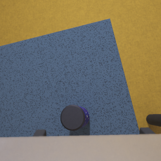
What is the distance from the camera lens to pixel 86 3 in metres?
1.646

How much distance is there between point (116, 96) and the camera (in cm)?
48.7

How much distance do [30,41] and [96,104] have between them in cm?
36.4

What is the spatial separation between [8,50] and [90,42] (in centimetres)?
33.9

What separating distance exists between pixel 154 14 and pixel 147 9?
0.281ft

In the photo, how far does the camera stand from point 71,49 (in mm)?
554

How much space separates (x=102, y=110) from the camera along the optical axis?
1.589 ft

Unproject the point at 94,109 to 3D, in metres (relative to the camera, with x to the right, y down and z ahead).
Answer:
(0.049, 0.097, 0.489)

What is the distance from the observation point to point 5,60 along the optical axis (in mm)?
590

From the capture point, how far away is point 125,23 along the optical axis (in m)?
1.514

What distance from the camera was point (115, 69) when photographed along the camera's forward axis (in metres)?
0.509

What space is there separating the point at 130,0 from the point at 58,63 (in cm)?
143.3

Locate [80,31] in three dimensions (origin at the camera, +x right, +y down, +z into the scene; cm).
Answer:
(0.1, -18.8, 56.5)

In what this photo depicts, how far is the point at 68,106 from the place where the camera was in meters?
0.382

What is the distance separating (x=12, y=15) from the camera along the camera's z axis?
5.831 ft

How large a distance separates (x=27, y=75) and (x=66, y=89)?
166mm

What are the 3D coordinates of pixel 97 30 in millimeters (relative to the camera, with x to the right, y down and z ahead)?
(65, -189, 555)

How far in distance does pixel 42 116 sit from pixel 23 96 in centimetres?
10.6

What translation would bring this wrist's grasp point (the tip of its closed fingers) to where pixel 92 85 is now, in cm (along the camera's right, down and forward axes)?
(3.2, -2.5, 40.0)
